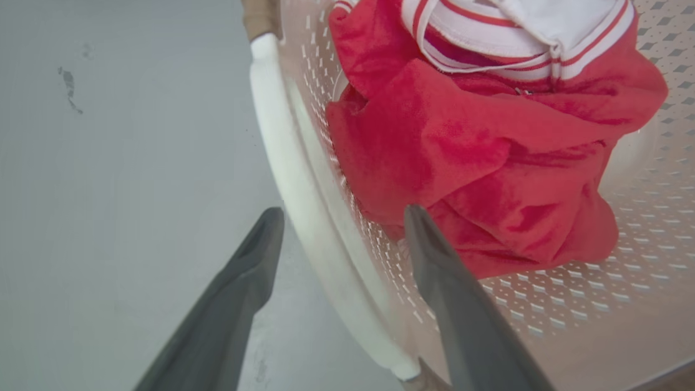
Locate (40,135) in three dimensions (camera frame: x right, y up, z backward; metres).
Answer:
(-0.307, 0.061, -0.298)

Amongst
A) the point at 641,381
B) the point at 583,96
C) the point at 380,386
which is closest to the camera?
the point at 641,381

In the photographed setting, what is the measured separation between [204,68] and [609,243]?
0.352 m

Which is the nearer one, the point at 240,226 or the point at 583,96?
the point at 583,96

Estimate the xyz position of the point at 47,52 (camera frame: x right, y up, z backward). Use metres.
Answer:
(-0.295, 0.142, -0.290)

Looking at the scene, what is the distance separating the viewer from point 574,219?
0.183m

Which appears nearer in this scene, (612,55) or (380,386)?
(612,55)

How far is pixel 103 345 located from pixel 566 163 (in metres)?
0.443

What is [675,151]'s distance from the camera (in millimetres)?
233

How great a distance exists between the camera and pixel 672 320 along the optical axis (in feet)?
0.457

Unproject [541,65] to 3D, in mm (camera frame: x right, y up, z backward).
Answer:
(120, 81, -184)

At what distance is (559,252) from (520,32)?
139 mm

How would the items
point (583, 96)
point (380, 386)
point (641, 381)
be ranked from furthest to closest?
point (380, 386) > point (583, 96) > point (641, 381)

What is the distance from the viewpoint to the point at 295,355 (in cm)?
27.3

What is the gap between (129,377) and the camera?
313 millimetres

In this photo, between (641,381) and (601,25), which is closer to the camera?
(641,381)

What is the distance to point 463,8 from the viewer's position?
18.3 centimetres

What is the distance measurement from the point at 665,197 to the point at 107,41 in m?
0.499

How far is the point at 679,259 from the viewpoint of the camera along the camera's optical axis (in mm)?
174

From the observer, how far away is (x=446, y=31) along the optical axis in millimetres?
185

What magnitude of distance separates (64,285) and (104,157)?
14.3cm

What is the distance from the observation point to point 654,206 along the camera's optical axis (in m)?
0.220

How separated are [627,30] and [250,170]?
0.986 feet
